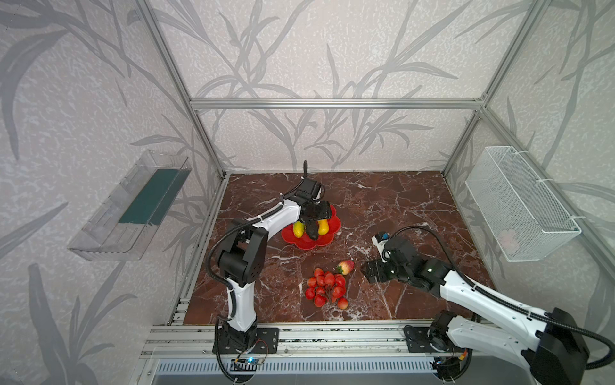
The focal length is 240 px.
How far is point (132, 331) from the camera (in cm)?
71.2
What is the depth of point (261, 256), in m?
0.51
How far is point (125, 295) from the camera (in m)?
0.68
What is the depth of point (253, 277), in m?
0.54
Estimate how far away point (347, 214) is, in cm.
107.3
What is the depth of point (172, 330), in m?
0.79
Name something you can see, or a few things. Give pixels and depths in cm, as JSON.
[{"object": "red fake grape bunch", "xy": [324, 287], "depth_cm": 83.4}]
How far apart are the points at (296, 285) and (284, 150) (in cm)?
63.4
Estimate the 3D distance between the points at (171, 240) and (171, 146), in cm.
35.1
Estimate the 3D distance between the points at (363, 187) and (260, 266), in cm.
74.2
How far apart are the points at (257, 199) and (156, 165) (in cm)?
43.3
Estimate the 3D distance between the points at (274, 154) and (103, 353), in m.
0.90
